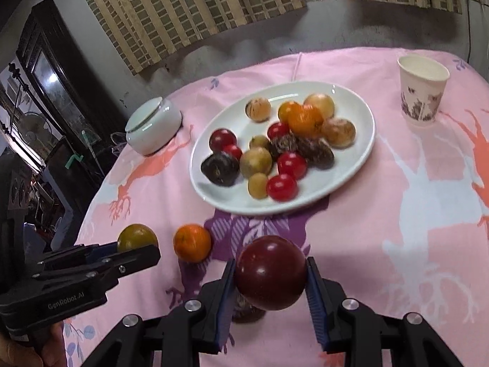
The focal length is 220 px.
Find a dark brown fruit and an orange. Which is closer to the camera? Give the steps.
Dark brown fruit: pixel (270, 275), depth ≈ 9.7 cm
Orange: pixel (191, 240), depth ≈ 22.3 cm
Comparison: 9.7 < 22.3
Answer: dark brown fruit
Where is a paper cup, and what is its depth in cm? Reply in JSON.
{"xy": [424, 77], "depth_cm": 16.8}
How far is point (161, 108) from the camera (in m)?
0.380
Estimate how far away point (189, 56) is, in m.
0.825
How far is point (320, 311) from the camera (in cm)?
7.6
